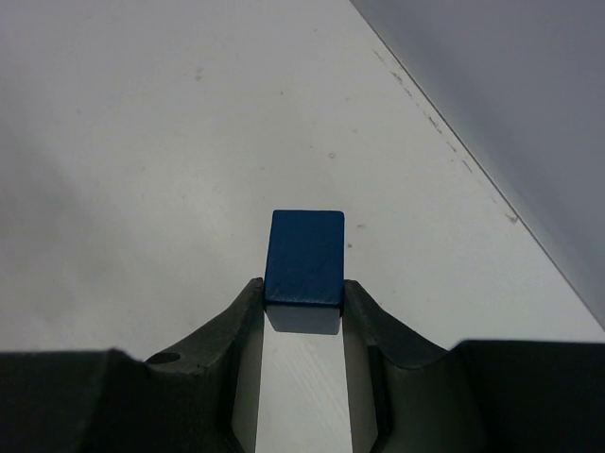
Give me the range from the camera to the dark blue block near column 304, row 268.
13.8 cm
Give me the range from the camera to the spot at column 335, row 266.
13.9 cm
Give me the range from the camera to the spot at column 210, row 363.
6.3 cm
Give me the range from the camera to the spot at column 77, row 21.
41.0 cm
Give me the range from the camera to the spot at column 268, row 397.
35.2 cm
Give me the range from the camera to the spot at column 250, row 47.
44.1 cm
